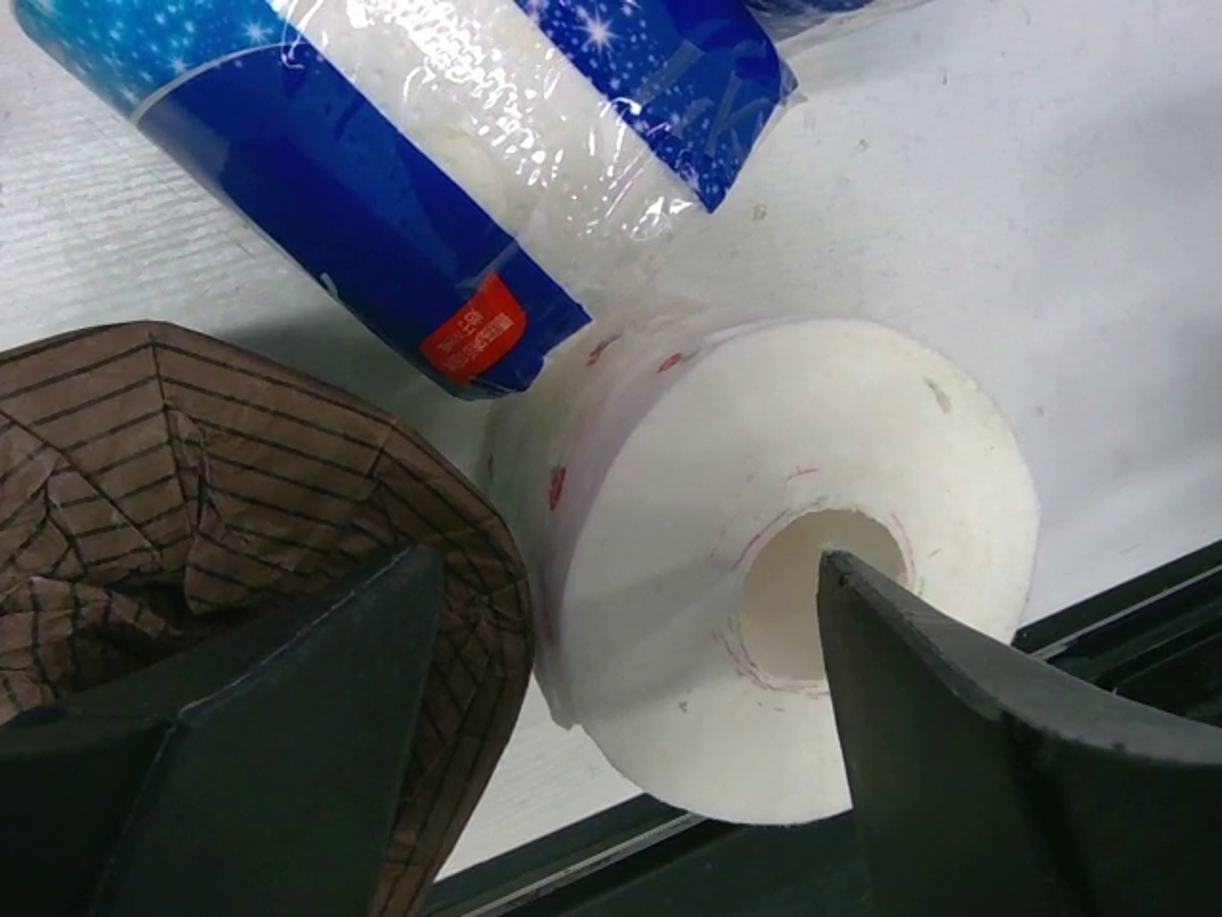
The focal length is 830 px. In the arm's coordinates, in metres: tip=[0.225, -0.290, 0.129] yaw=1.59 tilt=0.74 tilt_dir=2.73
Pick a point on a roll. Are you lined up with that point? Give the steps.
Roll: pixel (709, 449)
Where the gripper would land, going straight down: (617, 555)
Gap right in the picture: about 0.017 m
Gap up in the picture: about 0.019 m
Picture right, in the arm's axes = (cos(yaw), sin(yaw)) = (cos(1.59), sin(1.59)) = (-0.019, 1.000)
Picture up, in the arm's axes = (-sin(yaw), cos(yaw)) = (-1.000, -0.019)
Move = gap right * picture right + gap up * picture up = 0.017 * (-0.019, 1.000) + 0.019 * (-1.000, -0.019) = (-0.019, 0.017) m
New position = tip + move = (0.225, -0.290) + (-0.019, 0.017) = (0.206, -0.273) m
Distance to move = sqrt((-0.019)^2 + 0.017^2) = 0.025 m
Lined up (within 0.02 m)? 0.025 >= 0.02, so no
